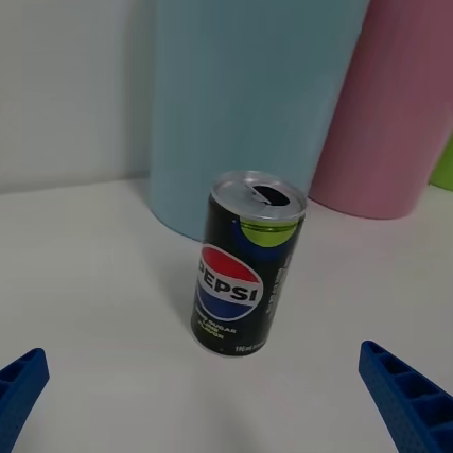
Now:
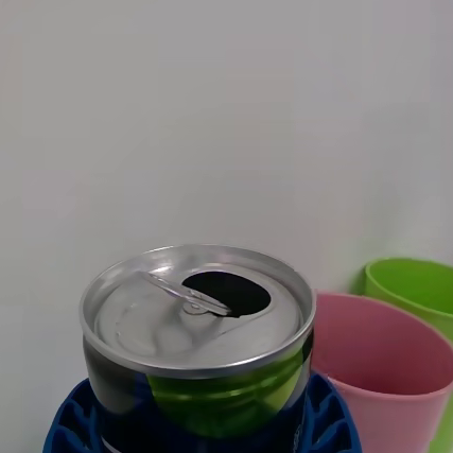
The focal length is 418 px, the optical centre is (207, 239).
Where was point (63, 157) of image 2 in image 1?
out of view
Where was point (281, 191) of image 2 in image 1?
out of view
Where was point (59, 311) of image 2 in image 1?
out of view
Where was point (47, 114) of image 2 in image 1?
out of view
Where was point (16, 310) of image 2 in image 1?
out of view
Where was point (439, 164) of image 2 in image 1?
out of view
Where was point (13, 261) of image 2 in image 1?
out of view
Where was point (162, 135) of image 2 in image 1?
out of view
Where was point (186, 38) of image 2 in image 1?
out of view
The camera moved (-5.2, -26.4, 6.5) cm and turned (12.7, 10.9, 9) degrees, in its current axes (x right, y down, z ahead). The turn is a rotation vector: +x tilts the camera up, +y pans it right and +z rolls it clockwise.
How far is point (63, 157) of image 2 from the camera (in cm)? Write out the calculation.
Same point in image 1: out of view, so can't triangulate
Estimated depth: about 23.9 cm
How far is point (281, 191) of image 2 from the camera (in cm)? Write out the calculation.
Same point in image 1: out of view, so can't triangulate
Estimated depth: about 37.9 cm
